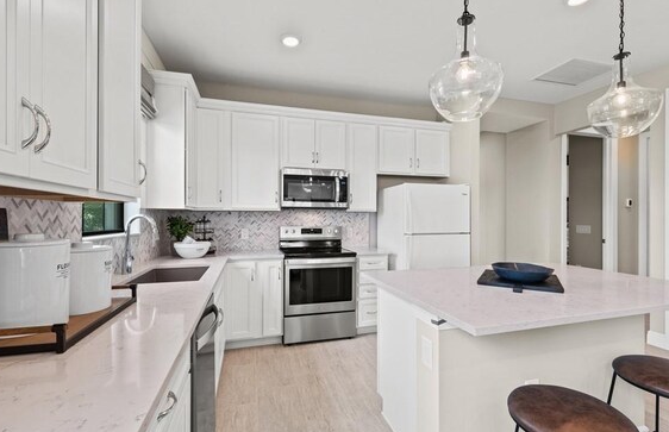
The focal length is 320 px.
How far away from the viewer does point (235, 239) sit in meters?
3.64

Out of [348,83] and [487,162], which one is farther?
[487,162]

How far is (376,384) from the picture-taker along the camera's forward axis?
7.85 feet

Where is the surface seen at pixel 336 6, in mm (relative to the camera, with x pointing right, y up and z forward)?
(18, 1452, 2273)

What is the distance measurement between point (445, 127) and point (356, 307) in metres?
2.44

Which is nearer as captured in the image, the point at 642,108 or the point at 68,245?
the point at 68,245

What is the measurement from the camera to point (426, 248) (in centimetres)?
334

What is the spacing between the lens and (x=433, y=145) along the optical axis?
397 centimetres

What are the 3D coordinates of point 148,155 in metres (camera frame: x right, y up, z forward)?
(-1.53, 0.50, 2.73)

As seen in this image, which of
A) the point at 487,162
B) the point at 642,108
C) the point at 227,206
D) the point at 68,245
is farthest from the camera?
the point at 487,162

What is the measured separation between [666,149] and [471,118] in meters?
2.79

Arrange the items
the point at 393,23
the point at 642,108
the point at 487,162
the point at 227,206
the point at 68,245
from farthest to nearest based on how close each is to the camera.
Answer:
the point at 487,162 → the point at 227,206 → the point at 393,23 → the point at 642,108 → the point at 68,245

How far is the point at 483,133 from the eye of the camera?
16.0 ft

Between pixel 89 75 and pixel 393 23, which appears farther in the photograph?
pixel 393 23

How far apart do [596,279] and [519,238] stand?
297cm

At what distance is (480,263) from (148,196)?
4154 mm

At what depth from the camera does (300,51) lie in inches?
113

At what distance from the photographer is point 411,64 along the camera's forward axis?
310 centimetres

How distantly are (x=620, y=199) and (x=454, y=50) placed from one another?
3.79 m

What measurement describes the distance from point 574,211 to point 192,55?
18.9ft

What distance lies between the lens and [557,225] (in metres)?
4.09

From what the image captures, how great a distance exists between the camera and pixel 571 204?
514 centimetres

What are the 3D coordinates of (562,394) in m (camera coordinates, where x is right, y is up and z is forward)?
(0.89, -0.69, 1.20)
